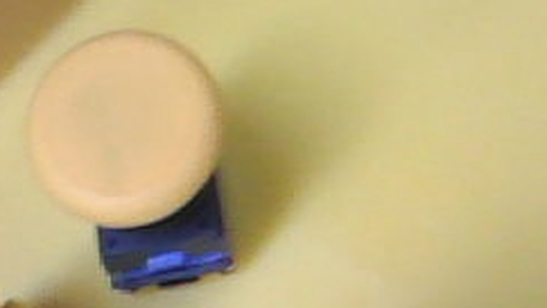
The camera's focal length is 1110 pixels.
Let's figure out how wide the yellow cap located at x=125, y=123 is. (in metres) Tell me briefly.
Looks like 0.036 metres.
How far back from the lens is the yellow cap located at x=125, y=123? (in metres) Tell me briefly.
It's about 0.210 metres away.
